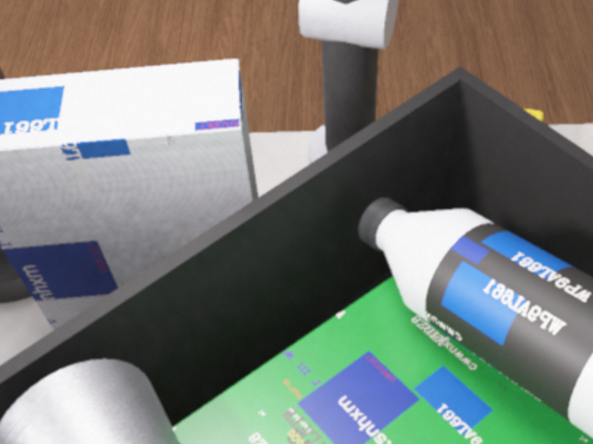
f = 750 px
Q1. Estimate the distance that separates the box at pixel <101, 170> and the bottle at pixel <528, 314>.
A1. approx. 23.5 cm

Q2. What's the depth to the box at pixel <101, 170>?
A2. approx. 41.1 cm

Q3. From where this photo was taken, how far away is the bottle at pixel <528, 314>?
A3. approx. 34.3 cm

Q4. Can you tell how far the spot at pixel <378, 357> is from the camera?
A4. approx. 40.8 cm

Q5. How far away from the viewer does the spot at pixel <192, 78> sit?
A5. approx. 41.8 cm

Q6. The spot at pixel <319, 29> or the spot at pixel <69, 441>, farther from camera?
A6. the spot at pixel <319, 29>

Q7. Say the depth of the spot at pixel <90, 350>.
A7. approx. 39.0 cm

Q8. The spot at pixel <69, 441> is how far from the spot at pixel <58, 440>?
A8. approx. 0.6 cm

